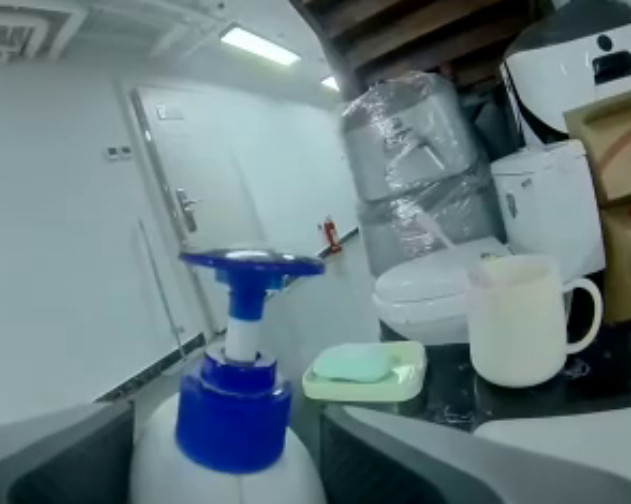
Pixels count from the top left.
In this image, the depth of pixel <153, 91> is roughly seven feet.
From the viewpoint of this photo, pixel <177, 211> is seven feet away.
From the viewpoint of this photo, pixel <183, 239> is seven feet away.
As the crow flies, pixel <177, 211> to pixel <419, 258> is six feet.
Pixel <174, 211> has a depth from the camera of seven feet.
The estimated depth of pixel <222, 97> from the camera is ten feet.
